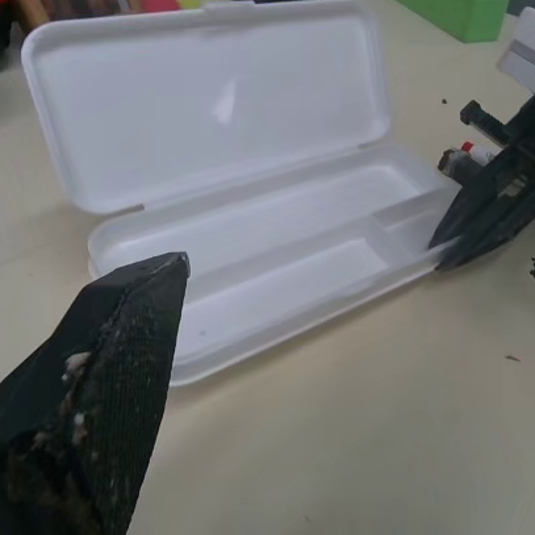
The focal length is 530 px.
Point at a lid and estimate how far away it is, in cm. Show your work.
Position in the image: (189, 121)
Endpoints: (194, 11), (221, 186)
Size in the image = √((221 − 194)² + (186 − 11)²) = 177 px
Actual size ≈ 9.9 cm
Distance = focal length × actual size ÷ size in the image = 530 × 9.9 ÷ 177 = 29.6 cm
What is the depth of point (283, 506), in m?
0.20
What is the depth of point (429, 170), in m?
0.36
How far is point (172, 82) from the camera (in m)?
0.28
